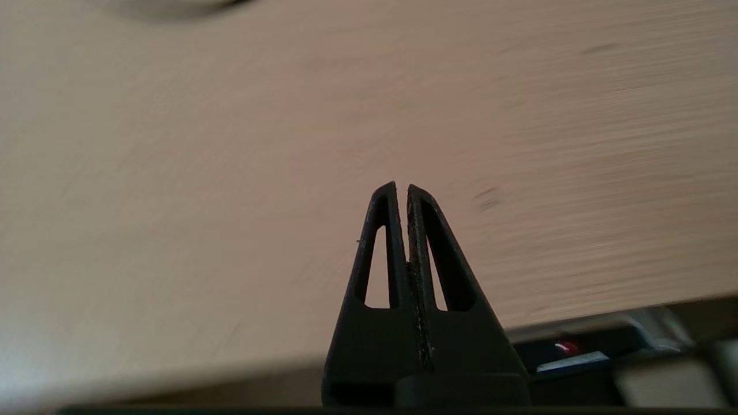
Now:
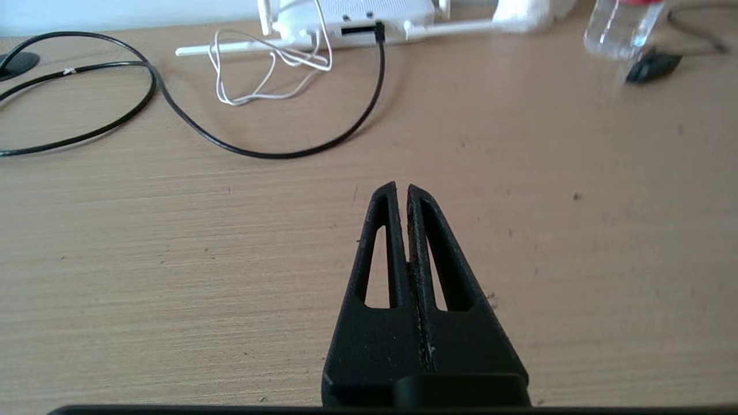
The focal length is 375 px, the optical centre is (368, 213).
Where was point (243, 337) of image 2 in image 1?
[210, 264]
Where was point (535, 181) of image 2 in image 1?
[552, 34]
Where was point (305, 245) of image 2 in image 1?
[265, 146]
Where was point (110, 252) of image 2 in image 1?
[30, 174]
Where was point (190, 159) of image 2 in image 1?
[96, 34]
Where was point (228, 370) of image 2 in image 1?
[201, 302]
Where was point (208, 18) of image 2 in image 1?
out of view
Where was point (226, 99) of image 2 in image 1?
out of view
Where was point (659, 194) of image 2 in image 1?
[712, 42]
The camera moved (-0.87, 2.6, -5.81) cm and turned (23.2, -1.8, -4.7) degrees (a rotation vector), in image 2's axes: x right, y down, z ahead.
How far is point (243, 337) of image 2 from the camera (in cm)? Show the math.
Match in image 1: (210, 264)
Lens distortion: small
Corrected for the turn = (210, 264) rotated by (-23.2, 1.8, 4.7) degrees = (191, 420)
Disparity in y = 420 - 337 = 83 px
Pixels from centre = 420 - 213 = 207 px
Depth = (focal length · move down - pixels from centre · move ahead) / disparity = (375 · 2.6 - 207 · (-5.81)) / 83 = (975 - (-1202.67)) / 83 = 2177.67 / 83 = 26.2 cm
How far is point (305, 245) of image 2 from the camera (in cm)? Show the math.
Match in image 1: (265, 146)
Lens distortion: small
Corrected for the turn = (265, 146) rotated by (-23.2, 1.8, 4.7) degrees = (277, 292)
Disparity in y = 292 - 245 = 47 px
Pixels from centre = 292 - 213 = 79 px
Depth = (focal length · move down - pixels from centre · move ahead) / disparity = (375 · 2.6 - 79 · (-5.81)) / 47 = (975 - (-458.99)) / 47 = 1433.99 / 47 = 30.5 cm
